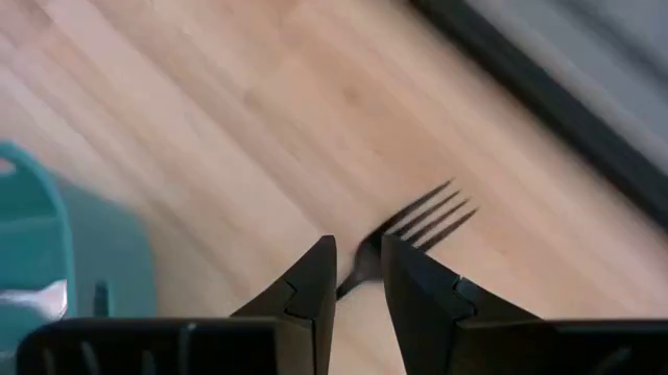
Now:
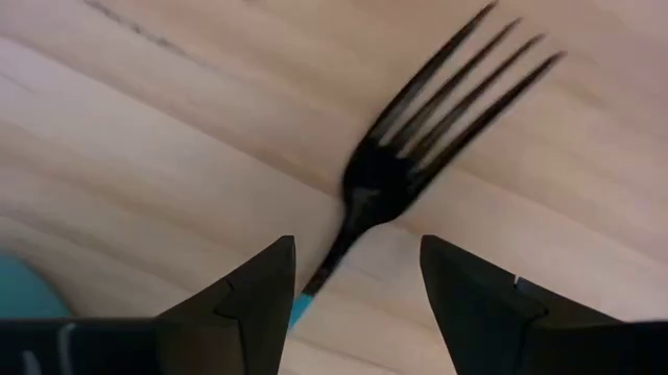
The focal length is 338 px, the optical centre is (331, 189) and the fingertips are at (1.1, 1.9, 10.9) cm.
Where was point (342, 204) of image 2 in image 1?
[354, 262]
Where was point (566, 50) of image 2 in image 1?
[480, 210]
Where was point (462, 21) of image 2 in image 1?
[434, 185]
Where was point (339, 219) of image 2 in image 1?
[350, 268]
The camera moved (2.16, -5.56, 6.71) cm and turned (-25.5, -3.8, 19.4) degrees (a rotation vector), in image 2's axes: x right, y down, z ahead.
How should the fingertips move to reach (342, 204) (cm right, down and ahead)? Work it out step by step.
Same point in image 1: (354, 262)
Lens distortion: small
With the camera's turn undone = (354, 262) rotated by (25.5, 3.8, -19.4) degrees = (374, 96)
Shift in y = 96 - 204 = -108 px
Pixels from centre = 96 - 189 = -93 px
Depth = (focal length · move down - pixels from centre · move ahead) / shift = (338 · (-5.56) - (-93) · 6.71) / (-108) = (-1879.28 - (-624.03)) / (-108) = -1255.25 / (-108) = 11.6 cm
Right of the camera = (x - centre x) · depth / focal length = (342 - 331) · 11.6 / 338 = 0.4 cm
Down from the camera = (y - centre y) · depth / focal length = (204 - 189) · 11.6 / 338 = 0.5 cm
Offset = (right, down, depth) - fingertips = (0.4, 0.5, 11.6) - (1.1, 1.9, 10.9) = (-0.7, -1.4, 0.7) cm
Between the fingers? maybe
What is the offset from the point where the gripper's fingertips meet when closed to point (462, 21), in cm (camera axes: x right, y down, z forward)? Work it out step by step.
Same point in image 1: (434, 185)
Lens distortion: small
With the camera's turn undone = (434, 185) rotated by (25.5, 3.8, -19.4) degrees = (439, -23)
Shift in y = -23 - 21 = -44 px
Pixels from centre = -23 - 189 = -212 px
Depth = (focal length · move down - pixels from centre · move ahead) / shift = (338 · (-5.56) - (-212) · 6.71) / (-44) = (-1879.28 - (-1422.52)) / (-44) = -456.76 / (-44) = 10.4 cm
Right of the camera = (x - centre x) · depth / focal length = (462 - 331) · 10.4 / 338 = 4.0 cm
Down from the camera = (y - centre y) · depth / focal length = (21 - 189) · 10.4 / 338 = -5.2 cm
Offset = (right, down, depth) - fingertips = (4.0, -5.2, 10.4) - (1.1, 1.9, 10.9) = (2.9, -7.1, -0.5) cm
Between the fingers? no
